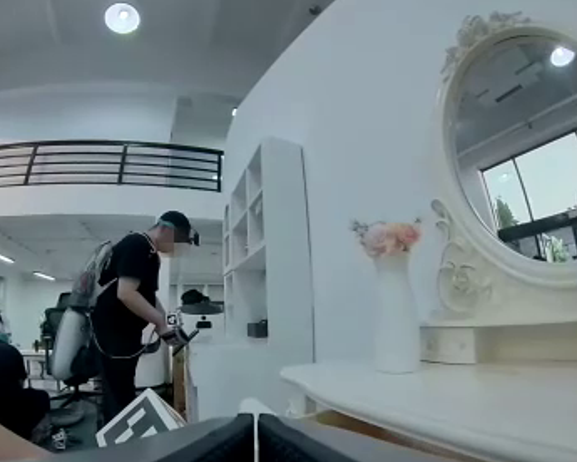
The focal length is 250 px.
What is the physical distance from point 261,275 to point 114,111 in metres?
4.101

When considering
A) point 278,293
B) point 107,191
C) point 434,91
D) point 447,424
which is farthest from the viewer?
point 107,191

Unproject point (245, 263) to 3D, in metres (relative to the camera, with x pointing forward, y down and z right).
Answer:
(1.642, 0.212, -0.287)

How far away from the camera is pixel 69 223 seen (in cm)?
304.8

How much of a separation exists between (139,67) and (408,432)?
540.3cm

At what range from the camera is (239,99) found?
14.769ft

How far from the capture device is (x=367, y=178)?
0.996 m

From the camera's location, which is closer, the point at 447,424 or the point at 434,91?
the point at 447,424

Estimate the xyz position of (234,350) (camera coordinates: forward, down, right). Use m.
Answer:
(1.032, 0.539, -0.238)

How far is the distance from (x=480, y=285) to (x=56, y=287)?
682.9 cm

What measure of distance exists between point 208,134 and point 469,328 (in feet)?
15.620

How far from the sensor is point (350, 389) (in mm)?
350

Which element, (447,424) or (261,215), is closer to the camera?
(447,424)

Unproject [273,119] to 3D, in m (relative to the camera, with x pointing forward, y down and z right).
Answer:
(2.024, -0.898, -0.106)

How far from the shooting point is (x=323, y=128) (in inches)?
52.36

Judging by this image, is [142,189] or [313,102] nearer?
[313,102]

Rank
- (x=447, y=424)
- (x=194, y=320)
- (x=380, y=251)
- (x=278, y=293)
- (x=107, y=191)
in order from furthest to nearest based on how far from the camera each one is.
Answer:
1. (x=107, y=191)
2. (x=194, y=320)
3. (x=278, y=293)
4. (x=380, y=251)
5. (x=447, y=424)

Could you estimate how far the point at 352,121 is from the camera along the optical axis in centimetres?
111.3

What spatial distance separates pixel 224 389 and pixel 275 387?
25.4cm

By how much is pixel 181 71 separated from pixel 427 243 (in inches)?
195.34

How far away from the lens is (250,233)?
1511 millimetres

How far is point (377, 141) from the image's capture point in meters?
0.958

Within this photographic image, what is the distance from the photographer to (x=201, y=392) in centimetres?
90.1
